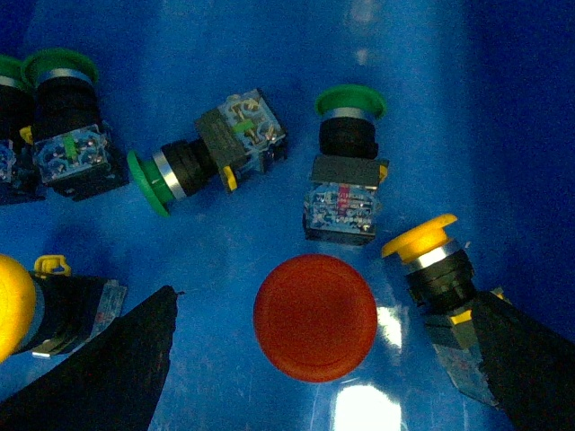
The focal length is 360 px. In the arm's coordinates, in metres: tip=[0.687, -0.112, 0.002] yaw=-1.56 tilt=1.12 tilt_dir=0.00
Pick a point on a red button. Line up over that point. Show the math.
Red button: pixel (314, 316)
Going straight down, the gripper lands at: (313, 307)
Gap right in the image ≈ 0.000 m
Gap up in the image ≈ -0.002 m
Image right, in the arm's axes = (cos(yaw), sin(yaw)) = (cos(-1.56), sin(-1.56)) = (0.011, -1.000)
Image up, in the arm's axes = (-sin(yaw), cos(yaw)) = (1.000, 0.011)
Move = gap right × image right + gap up × image up = 0.000 × (0.011, -1.000) + (-0.002) × (1.000, 0.011) = (-0.002, 0.000) m
Goal = tip + move = (0.687, -0.112) + (-0.002, 0.000) = (0.685, -0.112) m
Length of the move = √((-0.002)² + 0.000²) = 0.002 m
Lined up to begin with (within 0.02 m)? 0.002 < 0.02, so yes
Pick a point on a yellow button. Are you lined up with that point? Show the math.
Yellow button: pixel (421, 241)
Going straight down, the gripper lands at: (313, 307)
Gap right in the image ≈ 0.053 m
Gap up in the image ≈ 0.043 m
Image right, in the arm's axes = (cos(yaw), sin(yaw)) = (cos(-1.56), sin(-1.56)) = (0.011, -1.000)
Image up, in the arm's axes = (-sin(yaw), cos(yaw)) = (1.000, 0.011)
Move = gap right × image right + gap up × image up = 0.053 × (0.011, -1.000) + 0.043 × (1.000, 0.011) = (0.044, -0.053) m
Goal = tip + move = (0.687, -0.112) + (0.044, -0.053) = (0.731, -0.165) m
Length of the move = √(0.044² + (-0.053)²) = 0.069 m
Lined up (within 0.02 m)? 0.069 ≥ 0.02, so no
